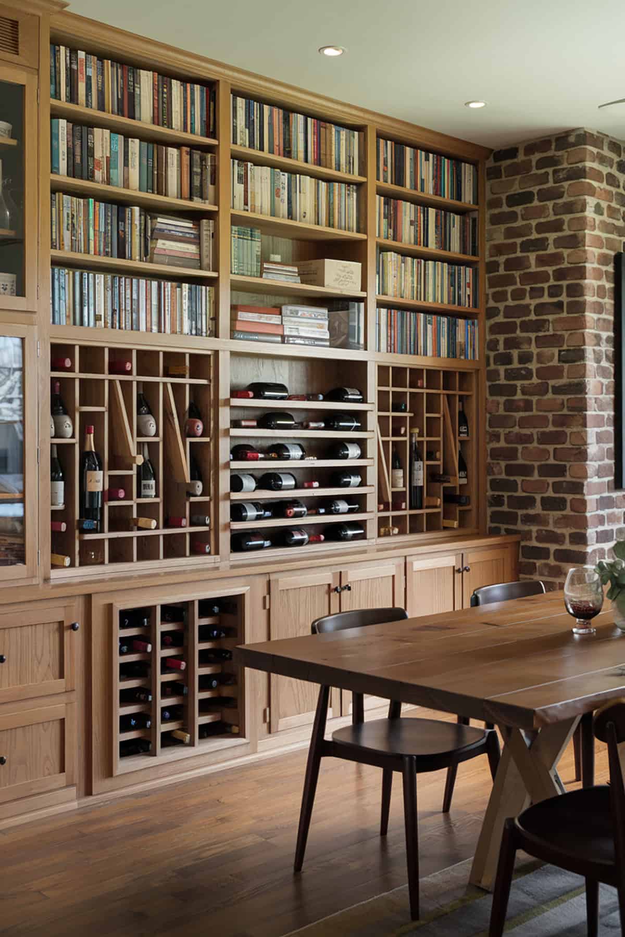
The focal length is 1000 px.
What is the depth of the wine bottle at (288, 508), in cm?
493.8
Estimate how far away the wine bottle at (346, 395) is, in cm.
525.0
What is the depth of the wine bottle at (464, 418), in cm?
594.1
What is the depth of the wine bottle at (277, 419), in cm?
495.3
